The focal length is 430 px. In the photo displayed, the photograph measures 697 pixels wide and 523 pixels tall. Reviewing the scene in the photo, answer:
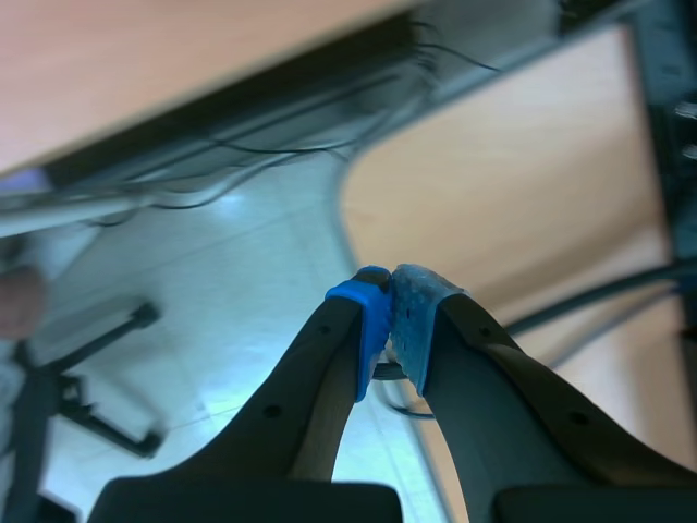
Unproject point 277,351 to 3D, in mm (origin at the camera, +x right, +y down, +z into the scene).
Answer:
(-211, 230, 1208)

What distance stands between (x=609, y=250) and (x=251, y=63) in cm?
31.7

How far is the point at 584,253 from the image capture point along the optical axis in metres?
0.34

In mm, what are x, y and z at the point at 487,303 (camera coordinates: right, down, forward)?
(111, 28, 353)

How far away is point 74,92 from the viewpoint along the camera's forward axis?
0.34 metres

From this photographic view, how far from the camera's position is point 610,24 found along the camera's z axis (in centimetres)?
30.0

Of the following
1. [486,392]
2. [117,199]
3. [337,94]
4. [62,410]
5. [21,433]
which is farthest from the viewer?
[62,410]

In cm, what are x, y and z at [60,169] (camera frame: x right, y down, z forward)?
(-35.7, -12.3, 51.9)

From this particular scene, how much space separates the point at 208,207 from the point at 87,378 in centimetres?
66.0

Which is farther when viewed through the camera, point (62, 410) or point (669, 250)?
point (62, 410)

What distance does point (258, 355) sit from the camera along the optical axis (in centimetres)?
121.3

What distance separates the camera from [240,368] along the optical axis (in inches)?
48.32

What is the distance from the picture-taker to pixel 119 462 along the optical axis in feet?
4.39

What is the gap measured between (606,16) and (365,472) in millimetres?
1288

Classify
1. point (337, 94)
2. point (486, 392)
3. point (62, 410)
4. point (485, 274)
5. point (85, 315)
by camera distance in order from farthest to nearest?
1. point (85, 315)
2. point (62, 410)
3. point (337, 94)
4. point (485, 274)
5. point (486, 392)

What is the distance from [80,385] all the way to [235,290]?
0.49 m

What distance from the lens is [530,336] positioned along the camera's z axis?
36.0 cm

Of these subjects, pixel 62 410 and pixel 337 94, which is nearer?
pixel 337 94

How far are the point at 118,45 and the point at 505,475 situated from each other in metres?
0.39

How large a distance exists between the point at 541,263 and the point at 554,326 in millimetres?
57

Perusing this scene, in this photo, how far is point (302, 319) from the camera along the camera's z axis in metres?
1.18

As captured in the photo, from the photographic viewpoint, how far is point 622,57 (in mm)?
305

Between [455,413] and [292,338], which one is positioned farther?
[292,338]
